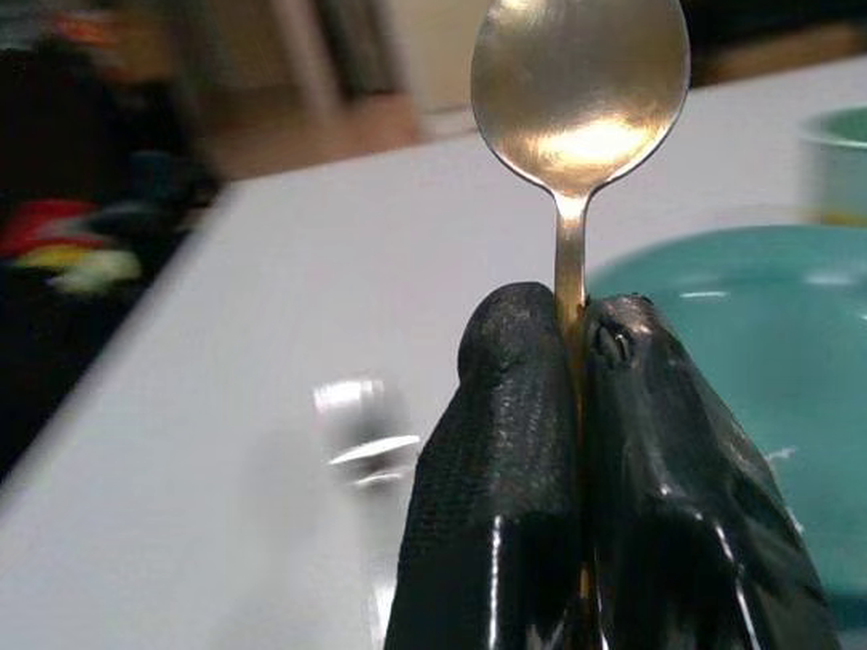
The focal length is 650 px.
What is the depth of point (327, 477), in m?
0.282
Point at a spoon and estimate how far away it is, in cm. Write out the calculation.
Location: (577, 48)
Edges: (472, 100), (638, 164)
Span in pixels = √((638 − 472)² + (164 − 100)²) = 178 px
Physical span ≈ 3.4 cm
Distance = focal length × physical span ÷ span in pixels = 650 × 3.4 ÷ 178 = 12.4 cm
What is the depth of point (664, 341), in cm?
7.8
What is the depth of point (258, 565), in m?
0.251
